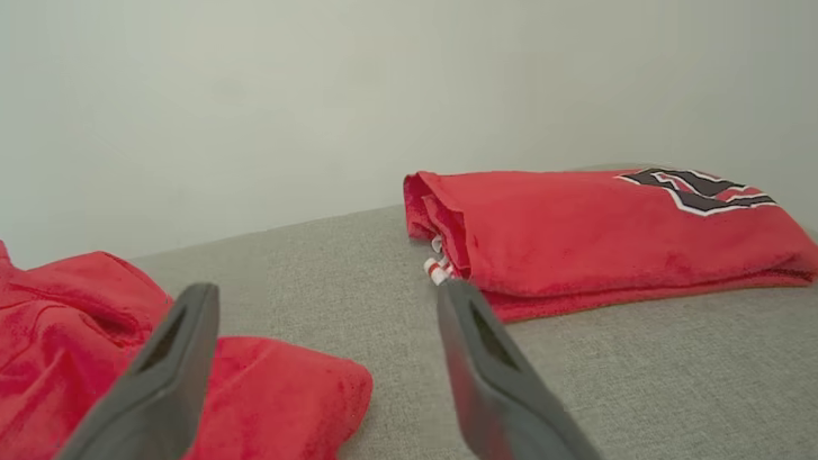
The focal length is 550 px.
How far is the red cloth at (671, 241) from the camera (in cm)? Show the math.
Real span ≈ 20.4 cm
Opposite edges: (443, 246), (811, 239)
Span in the image = √((811 − 443)² + (246 − 239)²) = 368 px
Distance from the camera = focal length × real span ÷ span in the image = 550 × 20.4 ÷ 368 = 30.5 cm
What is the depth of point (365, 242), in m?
0.42
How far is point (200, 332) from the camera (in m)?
0.10
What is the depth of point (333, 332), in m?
0.32
